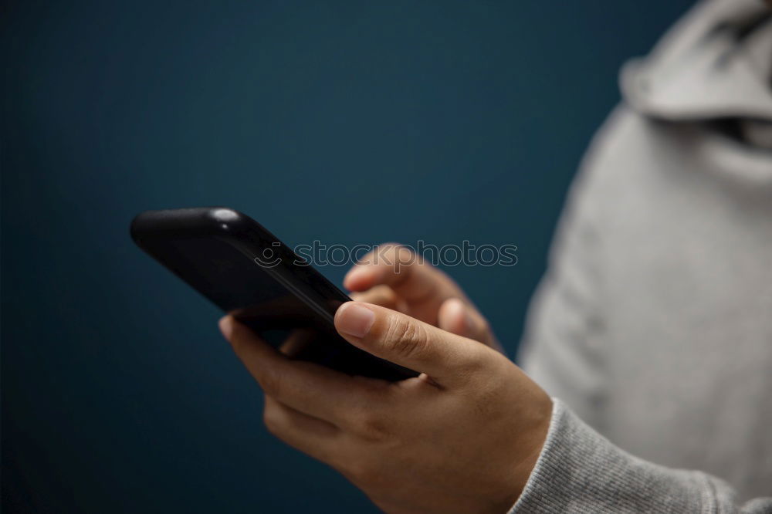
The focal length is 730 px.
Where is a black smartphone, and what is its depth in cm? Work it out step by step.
Pixel: (258, 283)
Endpoints: (144, 211), (404, 378)
Size in the image = sqrt((404 - 144)^2 + (378 - 211)^2) = 309 px
Physical size ≈ 12.8 cm
Depth = focal length * physical size / size in the image = 730 * 12.8 / 309 = 30.2 cm
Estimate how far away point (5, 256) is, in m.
0.408
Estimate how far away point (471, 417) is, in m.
0.317
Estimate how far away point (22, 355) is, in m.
0.394
